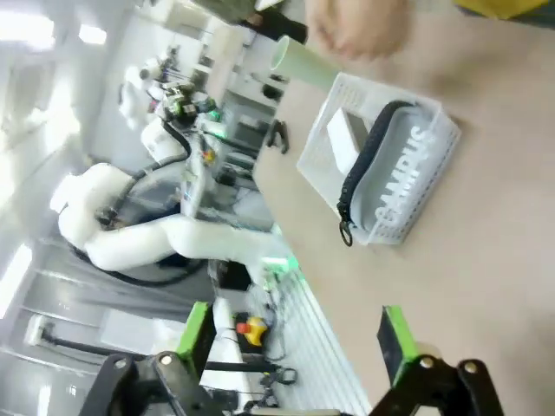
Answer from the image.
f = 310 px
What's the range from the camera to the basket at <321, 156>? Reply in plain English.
From the lens, the basket at <321, 156> is about 0.629 m away.
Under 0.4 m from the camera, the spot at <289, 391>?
Nope
